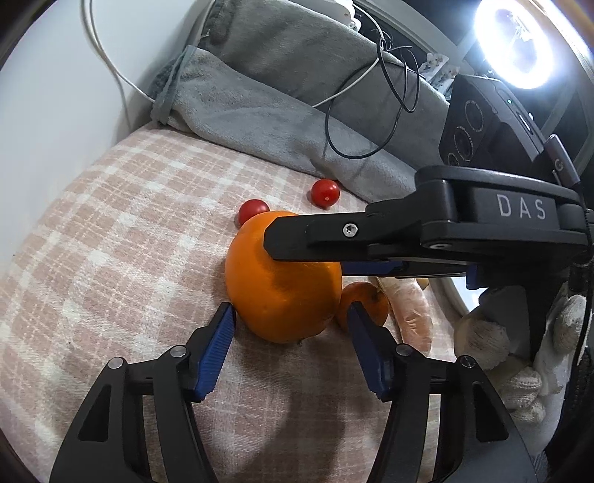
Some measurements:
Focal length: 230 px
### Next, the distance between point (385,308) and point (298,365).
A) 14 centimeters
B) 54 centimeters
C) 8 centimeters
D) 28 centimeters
C

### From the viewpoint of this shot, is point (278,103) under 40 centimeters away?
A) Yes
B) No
A

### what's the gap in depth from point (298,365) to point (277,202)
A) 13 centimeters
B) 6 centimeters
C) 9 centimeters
C

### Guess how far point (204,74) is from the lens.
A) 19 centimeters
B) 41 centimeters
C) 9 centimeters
A

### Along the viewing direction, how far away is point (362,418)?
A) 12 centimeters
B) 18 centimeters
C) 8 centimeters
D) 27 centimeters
A

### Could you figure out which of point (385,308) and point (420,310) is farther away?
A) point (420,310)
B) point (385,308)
A

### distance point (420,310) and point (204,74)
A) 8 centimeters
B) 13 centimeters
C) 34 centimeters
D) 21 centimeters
C

